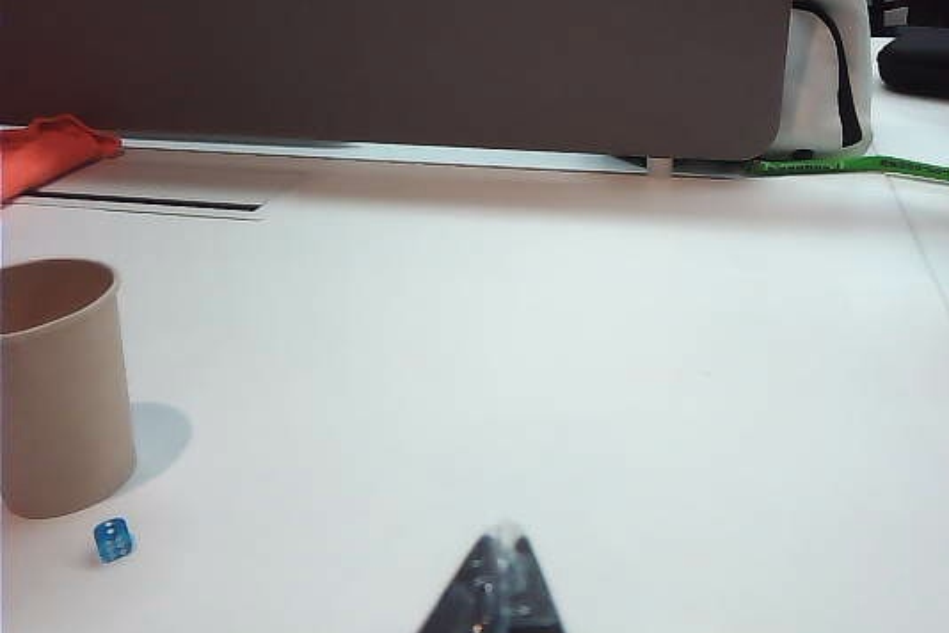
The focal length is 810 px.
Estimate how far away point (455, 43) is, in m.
0.697
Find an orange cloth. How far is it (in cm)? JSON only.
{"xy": [54, 146], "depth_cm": 74.3}
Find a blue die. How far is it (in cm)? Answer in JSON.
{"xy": [112, 536], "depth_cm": 32.0}
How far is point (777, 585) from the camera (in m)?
0.307
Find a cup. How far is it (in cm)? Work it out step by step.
Pixel: (64, 429)
Opposite edges: (67, 258), (67, 512)
Size in pixels = 512 - 258 = 254 px
Physical size: about 11.0 cm
Distance = focal length * physical size / size in pixels = 810 * 11.0 / 254 = 35.1 cm
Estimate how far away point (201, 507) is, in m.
0.350
